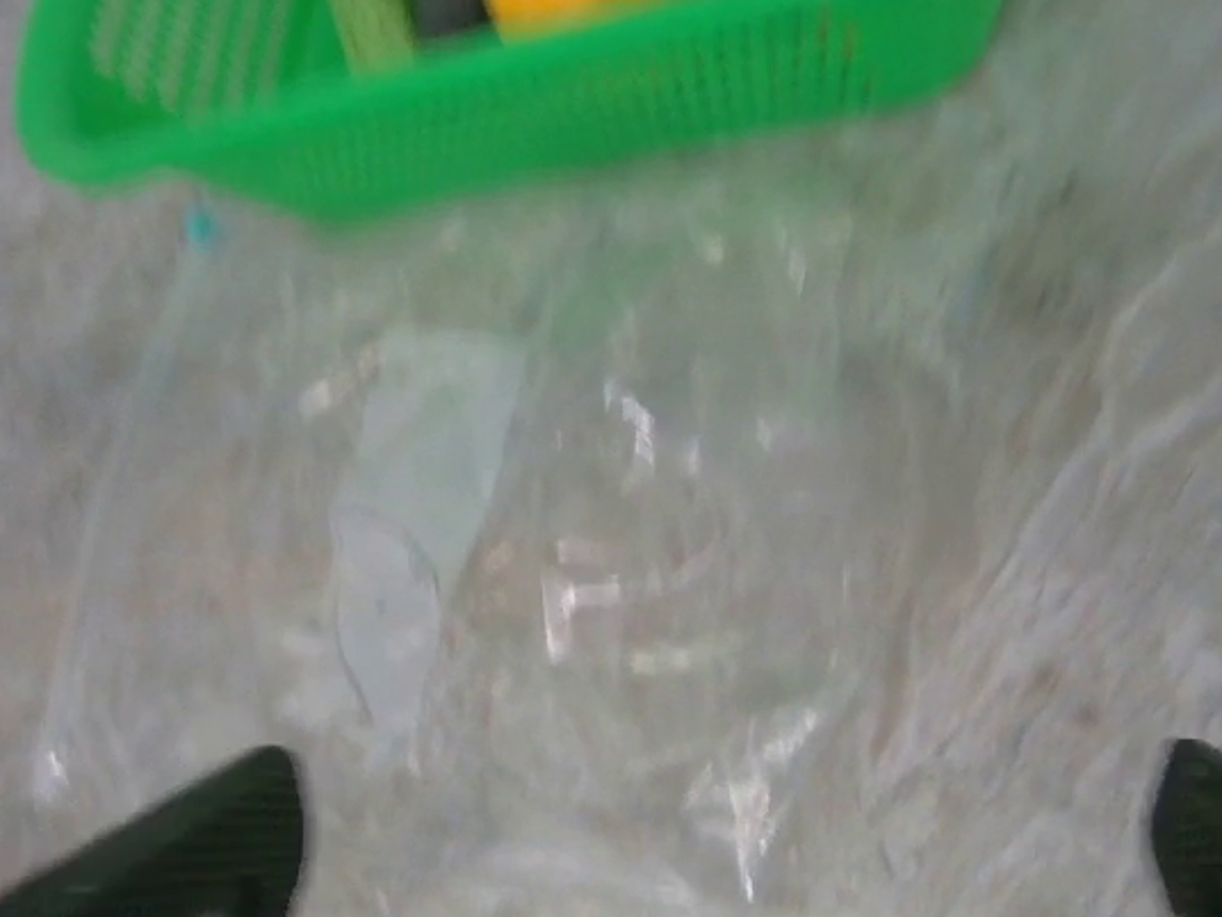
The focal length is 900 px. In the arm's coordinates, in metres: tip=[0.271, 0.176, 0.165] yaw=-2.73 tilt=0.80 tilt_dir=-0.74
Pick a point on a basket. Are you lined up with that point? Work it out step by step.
Basket: pixel (181, 37)
Where the gripper would land, going straight down: (963, 741)
Gap right in the image ≈ -0.287 m
Gap up in the image ≈ 0.279 m
Image right, in the arm's axes = (cos(yaw), sin(yaw)) = (cos(-2.73), sin(-2.73)) = (-0.916, -0.400)
Image up, in the arm's axes = (-sin(yaw), cos(yaw)) = (0.400, -0.916)
Move = gap right × image right + gap up × image up = -0.287 × (-0.916, -0.400) + 0.279 × (0.400, -0.916) = (0.374, -0.141) m
New position = tip + move = (0.271, 0.176) + (0.374, -0.141) = (0.645, 0.035) m
Length of the move = √(0.374² + (-0.141)²) = 0.400 m
Lined up (within 0.02 m)? 0.400 ≥ 0.02, so no
